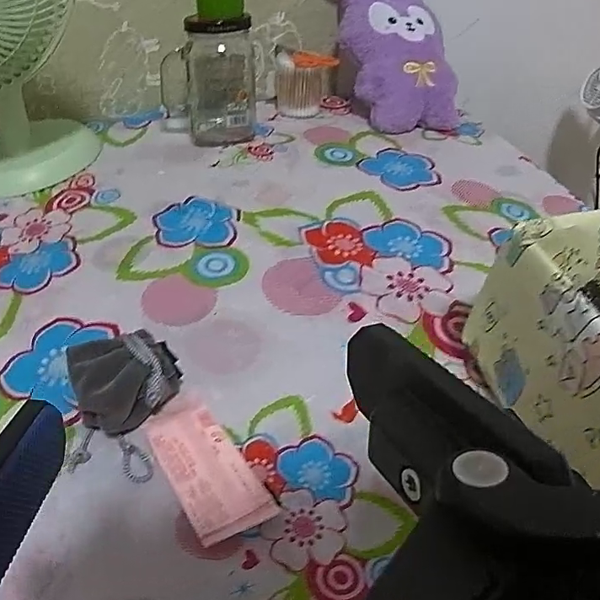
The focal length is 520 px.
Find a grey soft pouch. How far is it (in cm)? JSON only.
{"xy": [126, 384], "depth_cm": 25.3}
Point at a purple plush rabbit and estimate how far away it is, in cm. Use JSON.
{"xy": [400, 56], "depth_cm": 56.3}
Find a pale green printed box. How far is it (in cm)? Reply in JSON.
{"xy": [581, 346], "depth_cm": 19.3}
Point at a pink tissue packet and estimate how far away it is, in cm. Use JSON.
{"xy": [211, 473], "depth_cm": 23.5}
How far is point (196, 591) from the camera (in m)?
0.19
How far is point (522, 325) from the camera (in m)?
0.24
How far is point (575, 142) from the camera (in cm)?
85.3
